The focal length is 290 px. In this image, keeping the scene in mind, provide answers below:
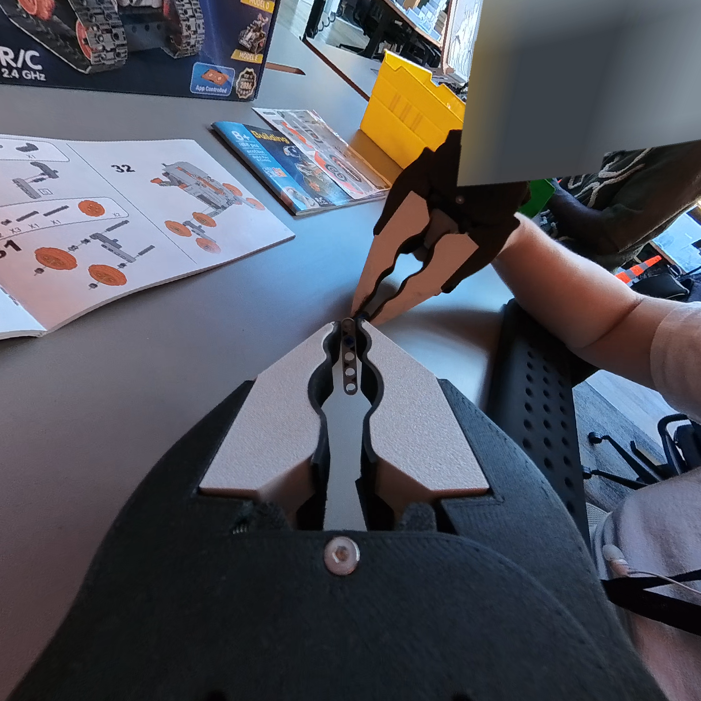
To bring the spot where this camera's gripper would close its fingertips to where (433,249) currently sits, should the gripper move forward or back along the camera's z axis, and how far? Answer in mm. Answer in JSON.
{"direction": "forward", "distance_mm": 63}

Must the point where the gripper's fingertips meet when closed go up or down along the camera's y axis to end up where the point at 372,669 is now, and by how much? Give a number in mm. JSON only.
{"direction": "down", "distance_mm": 57}

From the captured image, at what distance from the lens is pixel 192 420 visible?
0.480 feet

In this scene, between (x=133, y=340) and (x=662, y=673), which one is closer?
(x=133, y=340)

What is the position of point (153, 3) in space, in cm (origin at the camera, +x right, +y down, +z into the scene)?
(-14.9, -26.2, 22.2)

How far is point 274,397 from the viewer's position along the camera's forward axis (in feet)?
0.292

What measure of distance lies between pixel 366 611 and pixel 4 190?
0.805 feet

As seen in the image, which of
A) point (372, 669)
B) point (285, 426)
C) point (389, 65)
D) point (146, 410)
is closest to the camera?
point (372, 669)

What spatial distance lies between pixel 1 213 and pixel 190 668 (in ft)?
0.712

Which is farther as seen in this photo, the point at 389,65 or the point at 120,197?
the point at 389,65

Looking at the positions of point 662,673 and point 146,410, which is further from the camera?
point 662,673

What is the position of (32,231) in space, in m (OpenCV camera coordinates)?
(-0.162, -0.061, 0.149)

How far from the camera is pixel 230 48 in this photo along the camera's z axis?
0.953 ft

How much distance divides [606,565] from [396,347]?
0.908 ft

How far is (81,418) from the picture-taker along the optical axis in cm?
12.6

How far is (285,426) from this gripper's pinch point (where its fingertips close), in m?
0.083

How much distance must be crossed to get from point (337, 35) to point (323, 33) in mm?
428

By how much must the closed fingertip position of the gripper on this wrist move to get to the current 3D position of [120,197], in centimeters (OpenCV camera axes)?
(-14.9, -8.5, 3.8)

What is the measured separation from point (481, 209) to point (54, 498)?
0.275 m

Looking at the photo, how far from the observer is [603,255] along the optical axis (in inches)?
37.27

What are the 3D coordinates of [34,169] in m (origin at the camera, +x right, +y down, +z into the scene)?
(-0.181, -0.104, 0.168)

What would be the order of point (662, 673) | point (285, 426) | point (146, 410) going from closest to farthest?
1. point (285, 426)
2. point (146, 410)
3. point (662, 673)

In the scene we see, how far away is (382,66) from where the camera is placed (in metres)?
0.441

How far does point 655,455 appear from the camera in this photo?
2050mm

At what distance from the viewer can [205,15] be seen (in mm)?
253

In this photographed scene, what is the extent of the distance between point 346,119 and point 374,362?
56.2 cm

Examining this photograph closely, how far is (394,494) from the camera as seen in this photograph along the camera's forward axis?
7.0 centimetres
